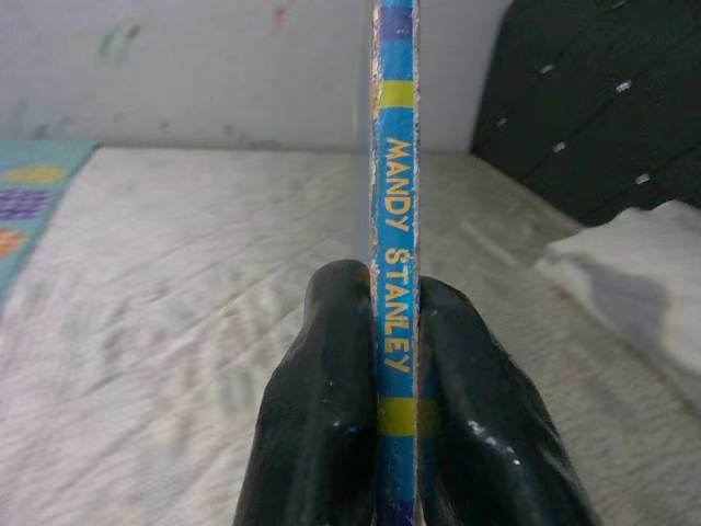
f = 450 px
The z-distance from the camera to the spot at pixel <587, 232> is 89.2 cm.
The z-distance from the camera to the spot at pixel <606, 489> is 52.1 cm.
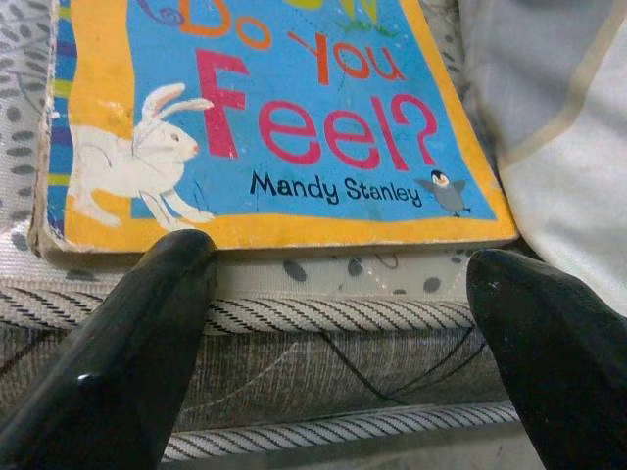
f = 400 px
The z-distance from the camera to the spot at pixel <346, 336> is 11.5 cm.
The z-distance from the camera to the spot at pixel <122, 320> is 6.2 cm.
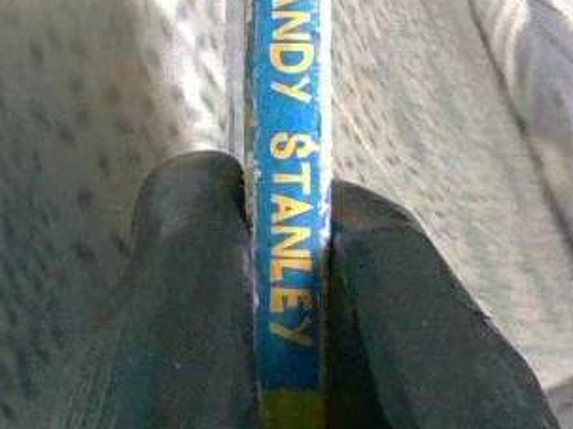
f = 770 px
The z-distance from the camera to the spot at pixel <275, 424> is 7.4 cm.
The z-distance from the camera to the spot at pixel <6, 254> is 16.1 cm.
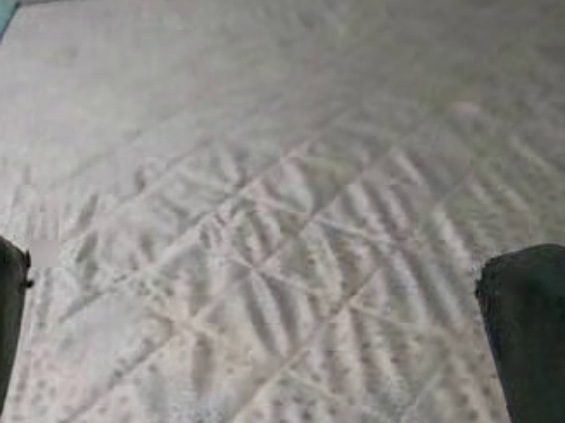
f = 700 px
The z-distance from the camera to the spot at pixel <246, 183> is 77.8 cm.
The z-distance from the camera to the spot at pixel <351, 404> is 52.5 cm.
